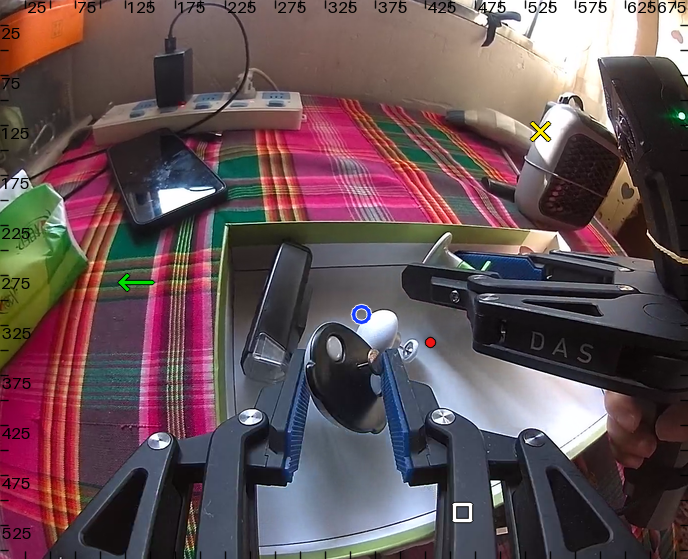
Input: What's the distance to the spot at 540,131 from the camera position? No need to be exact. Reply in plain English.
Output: About 9 inches.
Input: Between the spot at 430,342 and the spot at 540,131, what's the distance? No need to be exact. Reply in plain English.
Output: I'd say 9 inches.
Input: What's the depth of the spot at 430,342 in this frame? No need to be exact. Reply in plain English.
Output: Looks like 6 inches.
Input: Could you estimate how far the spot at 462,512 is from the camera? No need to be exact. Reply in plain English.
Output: Close to 2 inches.
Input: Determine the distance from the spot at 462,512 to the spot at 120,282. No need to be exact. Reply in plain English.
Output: About 8 inches, straight-line.
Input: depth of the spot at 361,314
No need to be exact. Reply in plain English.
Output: I'd estimate 7 inches.
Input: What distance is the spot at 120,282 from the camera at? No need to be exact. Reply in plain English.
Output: The camera is 6 inches from the spot at 120,282.
